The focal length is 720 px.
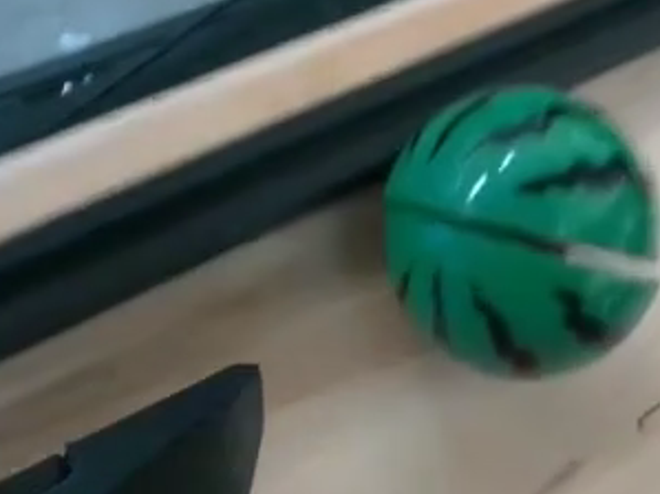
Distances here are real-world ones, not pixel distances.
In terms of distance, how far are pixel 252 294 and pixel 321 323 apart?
18 mm

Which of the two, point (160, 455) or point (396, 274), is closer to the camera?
point (160, 455)

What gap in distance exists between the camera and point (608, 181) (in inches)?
5.38

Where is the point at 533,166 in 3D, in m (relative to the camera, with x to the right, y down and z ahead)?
(0.039, -0.016, 0.135)

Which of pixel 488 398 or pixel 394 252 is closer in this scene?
pixel 394 252

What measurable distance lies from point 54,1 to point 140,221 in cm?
105.4

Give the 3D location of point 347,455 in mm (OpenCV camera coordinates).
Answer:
(5, 51, 174)

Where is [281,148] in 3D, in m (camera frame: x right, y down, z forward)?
(-0.010, -0.022, 0.169)

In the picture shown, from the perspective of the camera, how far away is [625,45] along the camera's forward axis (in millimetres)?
189

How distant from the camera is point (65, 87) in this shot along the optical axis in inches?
21.37

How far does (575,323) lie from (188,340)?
0.091 metres

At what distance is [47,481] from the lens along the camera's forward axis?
0.236ft

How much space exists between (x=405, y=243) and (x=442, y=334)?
0.021 meters

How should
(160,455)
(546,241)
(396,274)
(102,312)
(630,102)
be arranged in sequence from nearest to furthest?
(160,455), (546,241), (396,274), (102,312), (630,102)

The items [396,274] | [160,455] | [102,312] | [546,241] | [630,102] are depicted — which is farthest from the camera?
[630,102]

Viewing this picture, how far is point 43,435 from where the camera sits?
0.168 m

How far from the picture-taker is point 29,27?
108.7cm

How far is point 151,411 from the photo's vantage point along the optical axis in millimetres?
90

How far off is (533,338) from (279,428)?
0.221ft

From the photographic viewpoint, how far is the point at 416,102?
177 millimetres

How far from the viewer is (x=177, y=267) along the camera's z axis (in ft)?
0.582

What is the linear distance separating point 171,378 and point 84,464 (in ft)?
0.327

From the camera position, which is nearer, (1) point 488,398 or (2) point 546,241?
(2) point 546,241
